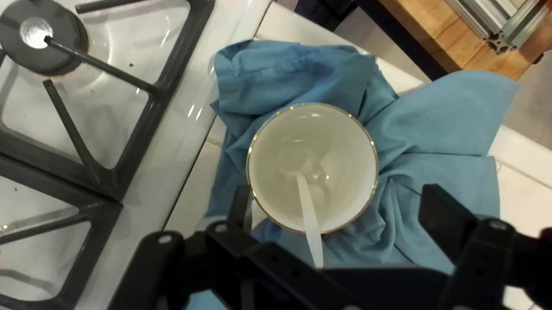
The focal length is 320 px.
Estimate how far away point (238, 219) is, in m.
0.126
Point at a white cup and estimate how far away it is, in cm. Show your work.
Location: (313, 142)
Endpoints: (247, 168), (377, 168)
Size in the image = 377 - 247 = 130 px
Actual size ≈ 9.2 cm
Distance = focal length * actual size / size in the image = 320 * 9.2 / 130 = 22.6 cm
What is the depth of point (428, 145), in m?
0.310
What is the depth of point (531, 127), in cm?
113.7
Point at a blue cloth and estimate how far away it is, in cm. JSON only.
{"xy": [432, 127], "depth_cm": 31.2}
